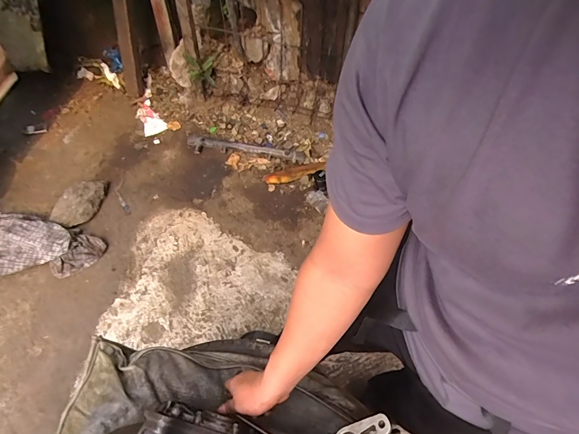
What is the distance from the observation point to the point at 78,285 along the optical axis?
1230 millimetres

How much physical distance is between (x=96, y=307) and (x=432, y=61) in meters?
1.34

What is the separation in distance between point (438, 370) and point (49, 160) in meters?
1.71

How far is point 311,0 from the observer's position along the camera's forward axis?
1.24 meters

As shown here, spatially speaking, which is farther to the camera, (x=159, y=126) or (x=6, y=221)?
(x=159, y=126)

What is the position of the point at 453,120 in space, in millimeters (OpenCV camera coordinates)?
(99, -58, 206)

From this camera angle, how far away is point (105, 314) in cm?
118.5

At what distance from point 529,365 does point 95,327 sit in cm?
129.2

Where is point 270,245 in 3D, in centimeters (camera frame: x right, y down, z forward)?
(-7.8, 11.9, 138.7)

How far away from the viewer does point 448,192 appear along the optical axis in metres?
0.22

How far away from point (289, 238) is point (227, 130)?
0.63m

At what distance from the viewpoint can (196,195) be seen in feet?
4.85

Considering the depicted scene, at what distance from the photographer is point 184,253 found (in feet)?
4.40

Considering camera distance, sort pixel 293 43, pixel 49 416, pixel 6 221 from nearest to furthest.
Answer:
pixel 49 416
pixel 6 221
pixel 293 43

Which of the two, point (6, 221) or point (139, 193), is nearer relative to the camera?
point (6, 221)

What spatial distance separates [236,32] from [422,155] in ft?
5.10

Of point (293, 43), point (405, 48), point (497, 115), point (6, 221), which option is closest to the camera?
point (497, 115)

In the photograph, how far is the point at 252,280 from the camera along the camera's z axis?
4.297 feet

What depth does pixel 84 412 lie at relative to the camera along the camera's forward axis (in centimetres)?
56.2

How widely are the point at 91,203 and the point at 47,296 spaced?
38.6 cm

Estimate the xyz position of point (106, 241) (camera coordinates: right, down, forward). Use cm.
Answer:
(-72.5, 9.8, 132.3)

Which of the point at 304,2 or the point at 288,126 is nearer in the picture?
the point at 304,2

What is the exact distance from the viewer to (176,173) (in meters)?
1.50
